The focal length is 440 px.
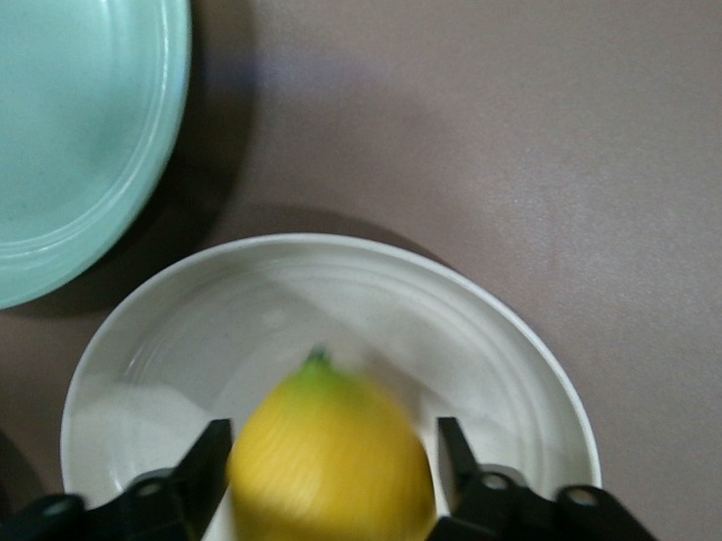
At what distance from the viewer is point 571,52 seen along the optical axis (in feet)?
0.468

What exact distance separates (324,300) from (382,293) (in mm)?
22

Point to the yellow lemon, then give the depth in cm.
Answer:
[334, 466], 12.5 cm

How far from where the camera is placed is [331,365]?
0.154m

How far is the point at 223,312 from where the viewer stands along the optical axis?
16.5cm

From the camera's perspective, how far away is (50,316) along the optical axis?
184 mm

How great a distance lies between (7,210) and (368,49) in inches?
6.09

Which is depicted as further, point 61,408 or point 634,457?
point 61,408

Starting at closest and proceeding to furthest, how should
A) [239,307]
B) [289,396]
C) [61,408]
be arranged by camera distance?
1. [289,396]
2. [239,307]
3. [61,408]

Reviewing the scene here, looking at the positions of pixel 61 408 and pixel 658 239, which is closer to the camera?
pixel 658 239

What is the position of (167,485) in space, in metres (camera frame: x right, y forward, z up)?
(-0.051, 0.112, -0.055)

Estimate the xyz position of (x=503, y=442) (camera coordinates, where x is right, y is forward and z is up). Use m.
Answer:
(0.054, 0.167, -0.065)

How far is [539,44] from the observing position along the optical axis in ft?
0.469

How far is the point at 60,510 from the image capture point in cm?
9.9

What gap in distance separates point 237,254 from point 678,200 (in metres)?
0.153

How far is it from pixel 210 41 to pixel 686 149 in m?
0.168

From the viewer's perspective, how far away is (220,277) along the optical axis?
6.13 inches

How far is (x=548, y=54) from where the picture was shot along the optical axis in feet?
0.471
